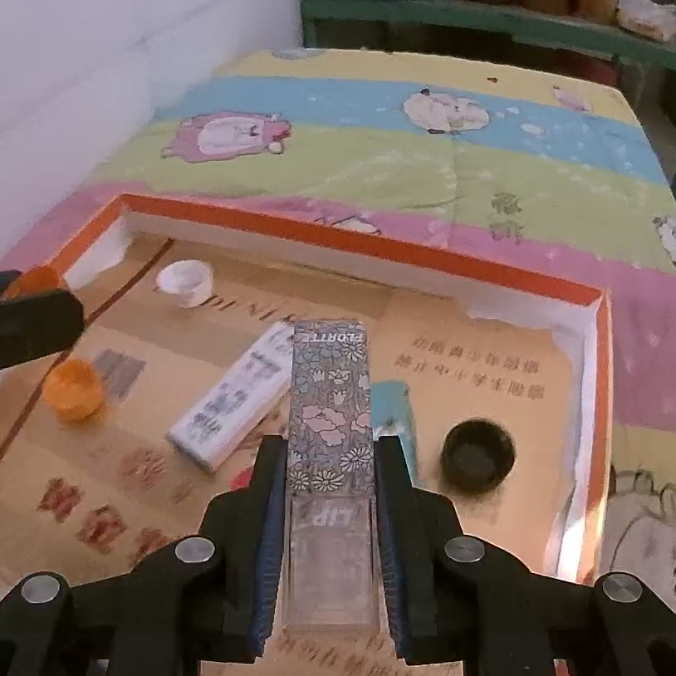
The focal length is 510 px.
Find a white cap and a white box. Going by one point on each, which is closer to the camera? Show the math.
White cap: at (184, 281), depth ≈ 27.6 cm
White box: at (237, 406), depth ≈ 21.3 cm
Comparison: 21.3 < 27.6
Answer: white box
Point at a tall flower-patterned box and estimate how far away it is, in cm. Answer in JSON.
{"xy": [328, 406], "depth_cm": 11.9}
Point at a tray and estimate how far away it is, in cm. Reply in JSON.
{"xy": [345, 240], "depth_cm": 27.6}
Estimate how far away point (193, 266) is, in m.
0.284
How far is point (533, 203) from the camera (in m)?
0.345
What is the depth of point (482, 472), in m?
0.196
